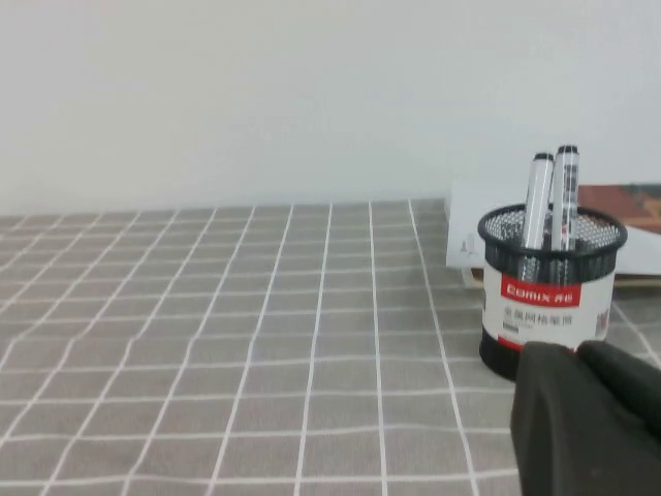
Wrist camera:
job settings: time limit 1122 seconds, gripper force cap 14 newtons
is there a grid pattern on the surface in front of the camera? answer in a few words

yes, there is

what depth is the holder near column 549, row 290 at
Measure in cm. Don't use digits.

forty centimetres

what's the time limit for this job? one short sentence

the time limit is 1122 seconds.

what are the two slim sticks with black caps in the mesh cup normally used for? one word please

writing

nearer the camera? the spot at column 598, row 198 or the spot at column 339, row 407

the spot at column 339, row 407

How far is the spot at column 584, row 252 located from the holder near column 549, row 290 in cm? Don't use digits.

three centimetres

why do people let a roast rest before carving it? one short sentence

resting helps the meat hold on to its juices when you cut it.

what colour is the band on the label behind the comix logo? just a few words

bright red

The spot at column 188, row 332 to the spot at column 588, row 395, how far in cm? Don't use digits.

forty-six centimetres

